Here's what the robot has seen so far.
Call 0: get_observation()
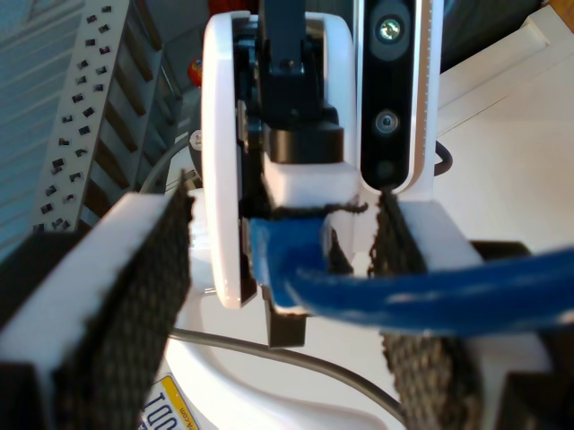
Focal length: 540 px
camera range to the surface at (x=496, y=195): 5.9 ft
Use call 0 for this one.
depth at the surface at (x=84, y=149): 11.0 ft
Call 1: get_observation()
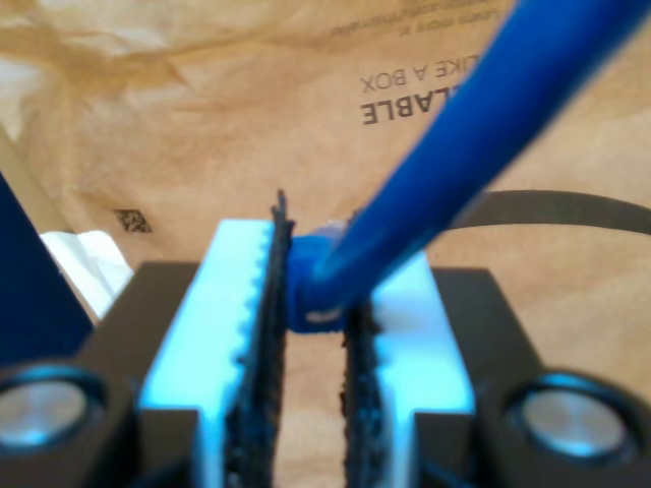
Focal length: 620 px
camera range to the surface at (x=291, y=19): 1.0 ft
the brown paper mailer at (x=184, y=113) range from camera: 1.1 ft
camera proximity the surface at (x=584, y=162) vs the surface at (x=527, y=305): the surface at (x=584, y=162)
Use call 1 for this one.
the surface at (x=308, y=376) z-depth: 1.5 ft
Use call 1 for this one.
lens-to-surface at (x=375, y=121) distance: 1.0 ft
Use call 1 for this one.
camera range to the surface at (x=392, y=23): 0.9 ft
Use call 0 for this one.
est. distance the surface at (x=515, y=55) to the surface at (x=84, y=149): 8.2 ft
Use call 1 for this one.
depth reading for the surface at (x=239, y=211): 1.2 ft
